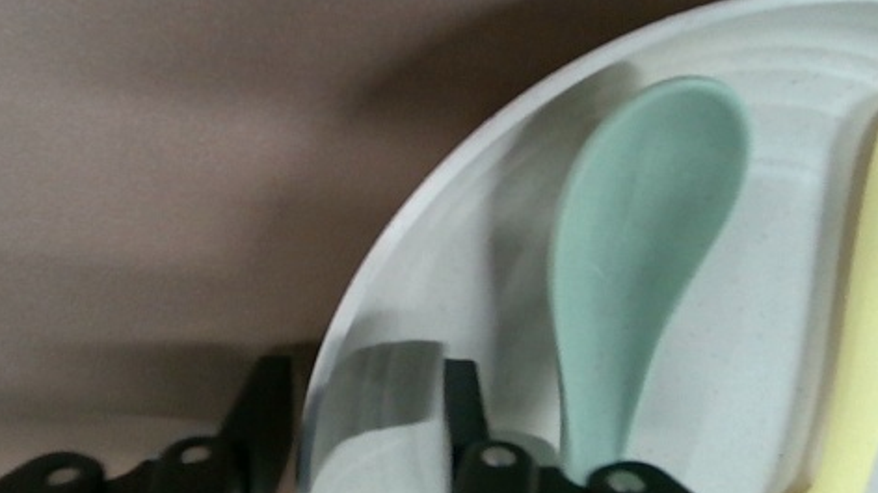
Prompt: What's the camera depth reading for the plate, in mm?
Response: 151

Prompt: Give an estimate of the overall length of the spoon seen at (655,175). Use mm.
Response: 68

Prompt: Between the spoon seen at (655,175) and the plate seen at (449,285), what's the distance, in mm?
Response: 47

